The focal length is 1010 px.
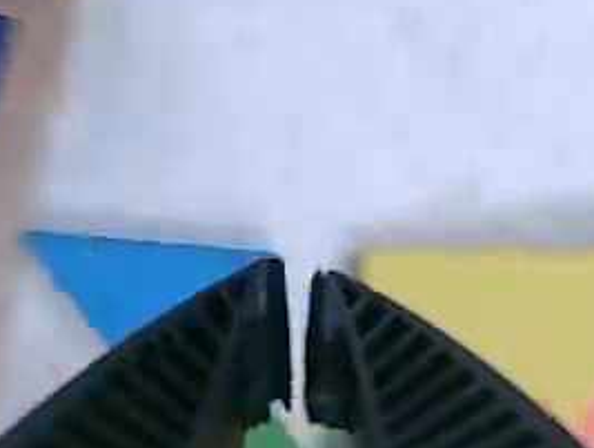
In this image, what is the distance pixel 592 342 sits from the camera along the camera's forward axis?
192mm

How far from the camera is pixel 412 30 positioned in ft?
0.61

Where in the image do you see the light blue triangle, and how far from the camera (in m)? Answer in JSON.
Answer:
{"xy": [125, 279], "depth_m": 0.195}

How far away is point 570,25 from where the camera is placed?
0.19 m

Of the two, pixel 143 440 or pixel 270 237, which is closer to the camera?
pixel 143 440

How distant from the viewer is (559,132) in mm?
188

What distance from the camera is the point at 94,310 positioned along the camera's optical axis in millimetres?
195

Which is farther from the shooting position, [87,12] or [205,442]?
[87,12]

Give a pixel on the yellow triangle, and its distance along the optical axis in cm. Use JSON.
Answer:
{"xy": [550, 310], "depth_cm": 19.0}

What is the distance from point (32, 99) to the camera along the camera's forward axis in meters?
0.19

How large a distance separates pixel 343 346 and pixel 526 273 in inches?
3.15

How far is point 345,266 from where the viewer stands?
0.640 feet

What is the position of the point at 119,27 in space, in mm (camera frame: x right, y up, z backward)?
(-34, 38, -192)

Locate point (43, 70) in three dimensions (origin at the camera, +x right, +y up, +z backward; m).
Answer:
(-0.047, 0.029, -0.188)

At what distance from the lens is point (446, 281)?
0.19 meters

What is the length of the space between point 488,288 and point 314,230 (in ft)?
0.11

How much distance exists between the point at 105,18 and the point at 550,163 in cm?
8.9

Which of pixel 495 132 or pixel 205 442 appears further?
pixel 495 132
